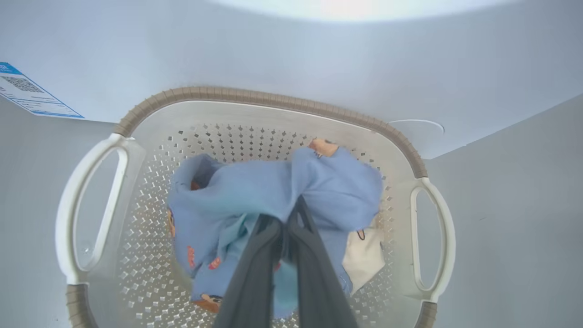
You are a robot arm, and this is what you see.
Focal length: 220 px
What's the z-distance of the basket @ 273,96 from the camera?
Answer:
Approximately 20.5 centimetres
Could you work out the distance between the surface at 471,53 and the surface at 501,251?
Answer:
Approximately 34.8 centimetres
